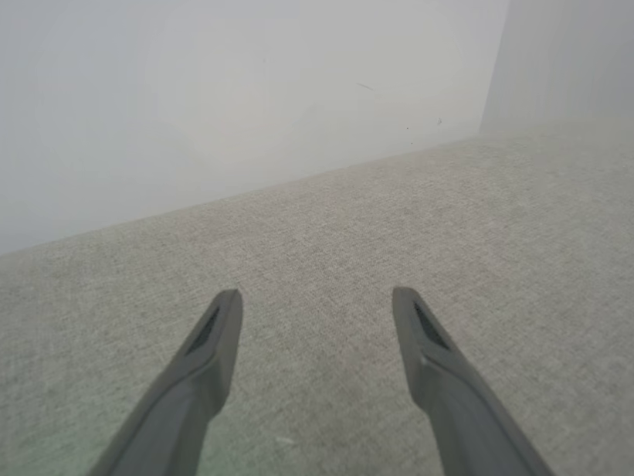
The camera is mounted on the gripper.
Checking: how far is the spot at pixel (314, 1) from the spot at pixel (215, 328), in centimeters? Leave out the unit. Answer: 38.7
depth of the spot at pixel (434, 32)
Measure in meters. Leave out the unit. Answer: 0.476
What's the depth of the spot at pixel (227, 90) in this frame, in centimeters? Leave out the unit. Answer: 36.9
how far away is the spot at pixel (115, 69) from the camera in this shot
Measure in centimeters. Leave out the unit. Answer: 31.1
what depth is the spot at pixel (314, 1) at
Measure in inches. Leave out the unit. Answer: 14.8
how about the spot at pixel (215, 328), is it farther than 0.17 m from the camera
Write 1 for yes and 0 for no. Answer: 0
